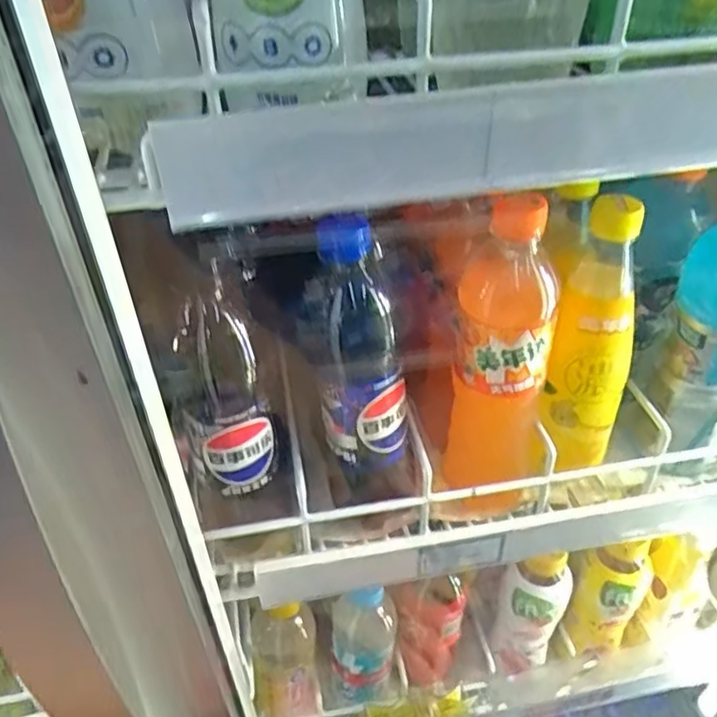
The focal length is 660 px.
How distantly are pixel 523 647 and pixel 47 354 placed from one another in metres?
0.66

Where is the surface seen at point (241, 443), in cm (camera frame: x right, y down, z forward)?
(-7.2, 5.3, 40.8)

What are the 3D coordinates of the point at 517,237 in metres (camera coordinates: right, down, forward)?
(0.095, -0.072, 0.393)

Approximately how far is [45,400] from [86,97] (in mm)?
137

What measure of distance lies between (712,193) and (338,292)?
0.990 ft

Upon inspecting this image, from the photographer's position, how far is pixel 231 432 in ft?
1.31

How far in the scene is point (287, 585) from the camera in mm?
458

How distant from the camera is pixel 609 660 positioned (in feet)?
2.26

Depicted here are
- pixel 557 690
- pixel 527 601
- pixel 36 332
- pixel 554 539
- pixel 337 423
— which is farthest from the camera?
pixel 557 690

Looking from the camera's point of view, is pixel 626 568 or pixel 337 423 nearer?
pixel 337 423

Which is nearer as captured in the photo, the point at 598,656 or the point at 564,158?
the point at 564,158

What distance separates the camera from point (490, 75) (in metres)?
0.28

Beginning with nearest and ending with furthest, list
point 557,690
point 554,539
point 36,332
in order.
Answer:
point 36,332
point 554,539
point 557,690

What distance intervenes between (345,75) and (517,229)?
146 mm

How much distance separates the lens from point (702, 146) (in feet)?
1.02

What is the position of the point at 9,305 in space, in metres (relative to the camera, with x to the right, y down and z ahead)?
(-0.083, -0.012, 0.157)

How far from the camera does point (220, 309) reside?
0.39 metres

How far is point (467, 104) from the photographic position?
28.0 cm

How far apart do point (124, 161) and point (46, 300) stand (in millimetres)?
149

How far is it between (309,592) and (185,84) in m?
0.34

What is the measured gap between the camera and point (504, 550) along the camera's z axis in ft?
1.56

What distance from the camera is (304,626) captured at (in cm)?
60.9

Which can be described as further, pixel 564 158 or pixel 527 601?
pixel 527 601
